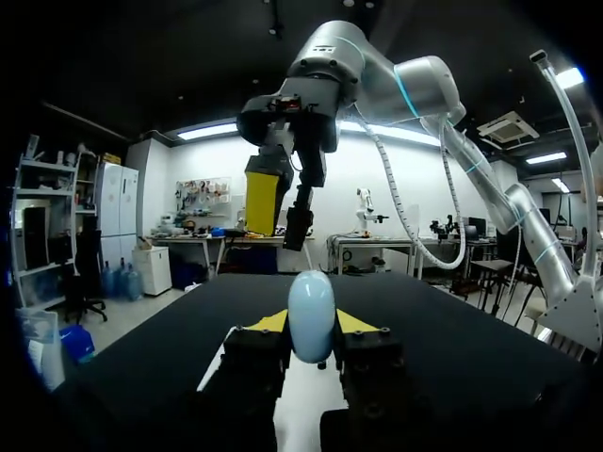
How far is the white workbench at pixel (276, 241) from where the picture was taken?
About 255.2 cm.
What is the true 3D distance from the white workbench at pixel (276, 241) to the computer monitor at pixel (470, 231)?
About 269.2 cm.
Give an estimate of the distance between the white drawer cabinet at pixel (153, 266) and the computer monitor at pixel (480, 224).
About 540.4 cm.
